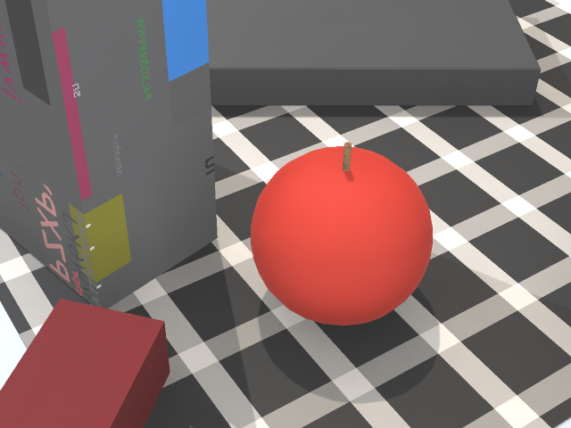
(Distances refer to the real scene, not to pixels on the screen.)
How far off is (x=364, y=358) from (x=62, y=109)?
0.433ft

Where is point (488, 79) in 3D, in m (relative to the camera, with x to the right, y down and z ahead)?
(0.097, -0.064, 0.419)

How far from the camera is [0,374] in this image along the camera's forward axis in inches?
11.79

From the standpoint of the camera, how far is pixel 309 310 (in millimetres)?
295

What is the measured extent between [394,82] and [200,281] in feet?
0.487

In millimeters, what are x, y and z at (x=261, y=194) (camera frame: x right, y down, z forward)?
(-8, -7, 305)

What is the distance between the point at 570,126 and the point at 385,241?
0.177 m

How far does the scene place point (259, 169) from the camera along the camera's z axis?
1.271ft

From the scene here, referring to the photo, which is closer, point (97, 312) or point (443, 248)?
point (97, 312)

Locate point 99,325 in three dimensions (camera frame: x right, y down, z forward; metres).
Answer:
(-0.060, 0.036, 0.282)

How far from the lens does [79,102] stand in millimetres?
265

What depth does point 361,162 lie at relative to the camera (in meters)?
0.295

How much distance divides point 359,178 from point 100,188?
0.085 meters

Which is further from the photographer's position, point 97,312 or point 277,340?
point 277,340

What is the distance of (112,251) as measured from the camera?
1.012 feet

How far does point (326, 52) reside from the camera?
0.423 metres

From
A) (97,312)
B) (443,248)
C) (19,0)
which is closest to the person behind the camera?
(19,0)

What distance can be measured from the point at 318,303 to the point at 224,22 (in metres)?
0.204

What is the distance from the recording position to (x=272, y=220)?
0.954 feet

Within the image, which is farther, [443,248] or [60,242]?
[443,248]

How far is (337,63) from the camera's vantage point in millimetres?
415

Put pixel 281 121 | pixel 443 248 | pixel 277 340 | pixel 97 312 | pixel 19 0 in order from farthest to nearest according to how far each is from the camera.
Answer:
pixel 281 121
pixel 443 248
pixel 277 340
pixel 97 312
pixel 19 0

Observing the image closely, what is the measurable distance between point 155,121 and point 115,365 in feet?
0.267
